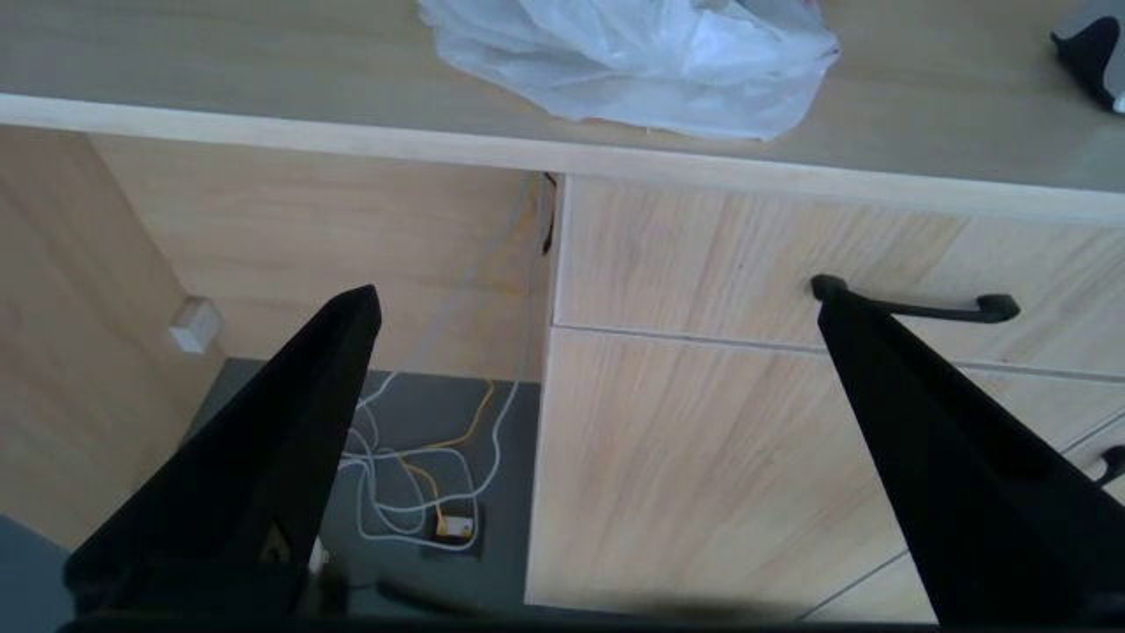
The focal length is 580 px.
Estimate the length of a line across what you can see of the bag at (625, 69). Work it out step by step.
Real span ≈ 20.0 cm
Endpoints: (459, 69), (827, 69)
Span in pixels = 827 - 459 = 368 px
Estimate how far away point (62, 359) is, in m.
0.85
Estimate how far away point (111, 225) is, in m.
0.90
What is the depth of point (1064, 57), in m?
0.38
